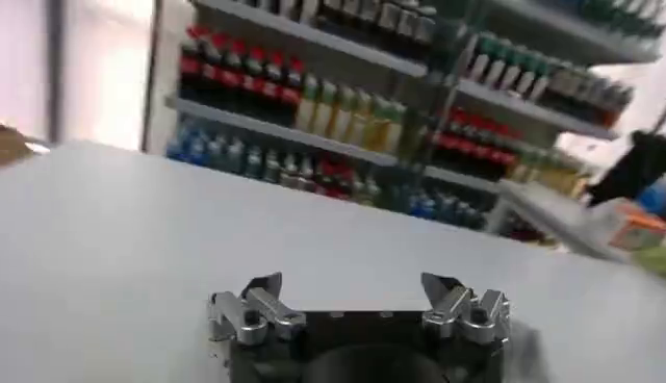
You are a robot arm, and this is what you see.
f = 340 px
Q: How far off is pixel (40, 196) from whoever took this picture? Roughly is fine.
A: approximately 367 millimeters
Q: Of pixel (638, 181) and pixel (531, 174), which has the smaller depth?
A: pixel (638, 181)
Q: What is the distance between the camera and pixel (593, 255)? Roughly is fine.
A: approximately 925 millimeters
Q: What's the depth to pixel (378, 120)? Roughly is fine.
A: approximately 1341 millimeters
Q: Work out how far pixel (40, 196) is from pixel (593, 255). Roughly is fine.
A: approximately 1176 millimeters
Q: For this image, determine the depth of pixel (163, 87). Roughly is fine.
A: approximately 1172 millimeters
